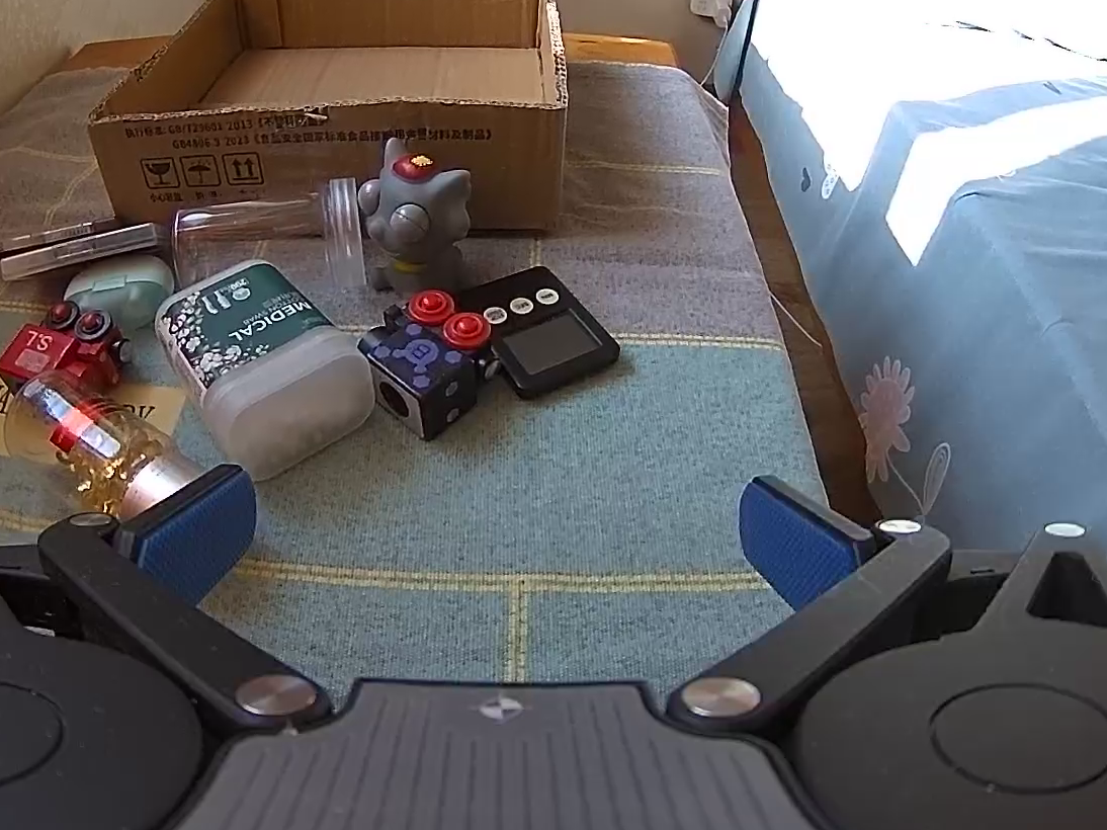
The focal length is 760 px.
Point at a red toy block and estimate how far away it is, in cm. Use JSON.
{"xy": [63, 351], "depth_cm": 29.8}
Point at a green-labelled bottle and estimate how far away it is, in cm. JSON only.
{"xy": [266, 361], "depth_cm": 27.8}
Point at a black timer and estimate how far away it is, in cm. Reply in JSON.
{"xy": [549, 341], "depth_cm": 34.1}
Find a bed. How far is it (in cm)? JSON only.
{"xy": [1032, 236], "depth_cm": 62.1}
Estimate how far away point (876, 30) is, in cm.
102.9
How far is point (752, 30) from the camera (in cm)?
137.4
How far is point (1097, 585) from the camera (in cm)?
6.4
